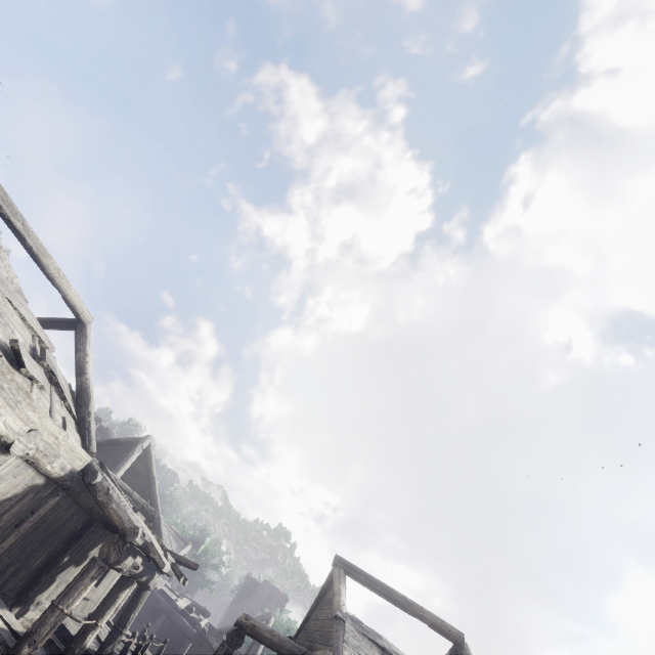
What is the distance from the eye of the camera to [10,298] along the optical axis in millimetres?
7086

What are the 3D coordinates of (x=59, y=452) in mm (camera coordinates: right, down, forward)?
(-6362, 2980, 7785)

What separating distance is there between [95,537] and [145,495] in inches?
250

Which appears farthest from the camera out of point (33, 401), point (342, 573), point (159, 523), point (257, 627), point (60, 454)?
point (159, 523)

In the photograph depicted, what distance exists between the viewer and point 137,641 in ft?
48.4

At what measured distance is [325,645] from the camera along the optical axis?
9180mm

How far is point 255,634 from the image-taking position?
10.7 meters

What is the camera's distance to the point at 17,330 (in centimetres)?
709

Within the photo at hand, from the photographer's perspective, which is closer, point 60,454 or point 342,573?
point 60,454

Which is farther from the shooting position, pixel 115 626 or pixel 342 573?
pixel 342 573

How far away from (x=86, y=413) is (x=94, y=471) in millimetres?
1725

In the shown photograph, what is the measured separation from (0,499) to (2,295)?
433cm

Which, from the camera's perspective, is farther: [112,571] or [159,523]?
[159,523]

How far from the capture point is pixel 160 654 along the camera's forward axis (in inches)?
571

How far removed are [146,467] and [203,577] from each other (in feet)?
95.3

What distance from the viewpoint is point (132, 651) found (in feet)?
42.3

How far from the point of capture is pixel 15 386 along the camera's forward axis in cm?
623

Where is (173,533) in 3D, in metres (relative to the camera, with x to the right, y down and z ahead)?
(-13.88, 18.59, 29.52)

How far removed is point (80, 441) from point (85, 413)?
931mm

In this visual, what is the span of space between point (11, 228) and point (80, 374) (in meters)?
4.41

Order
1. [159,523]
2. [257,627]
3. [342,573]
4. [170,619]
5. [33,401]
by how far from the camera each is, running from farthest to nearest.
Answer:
[170,619] → [159,523] → [342,573] → [257,627] → [33,401]

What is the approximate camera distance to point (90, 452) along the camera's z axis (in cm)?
877

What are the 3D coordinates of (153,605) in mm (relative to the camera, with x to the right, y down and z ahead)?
(-12296, 19580, 23078)
